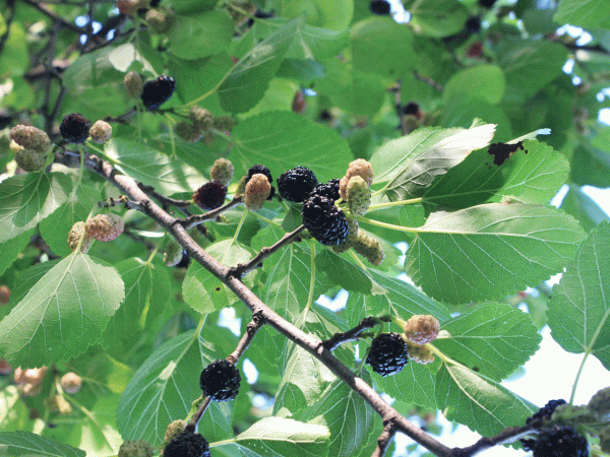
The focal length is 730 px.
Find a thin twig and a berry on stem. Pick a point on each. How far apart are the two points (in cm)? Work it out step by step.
Thin twig: at (265, 254), depth ≈ 31.4 cm
Berry on stem: at (324, 220), depth ≈ 29.8 cm
Gap in the image plane ≈ 2.9 cm
Depth gap = 31.4 - 29.8 = 1.6 cm
Distance = √(gap in the image plane² + depth gap²) = √(2.9² + 1.6²) = 3.3 cm
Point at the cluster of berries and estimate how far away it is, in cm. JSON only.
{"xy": [404, 345], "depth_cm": 29.3}
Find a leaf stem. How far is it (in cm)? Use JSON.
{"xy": [389, 225], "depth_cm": 31.8}
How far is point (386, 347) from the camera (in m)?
0.29
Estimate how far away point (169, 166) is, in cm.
38.8
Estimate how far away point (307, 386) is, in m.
0.31
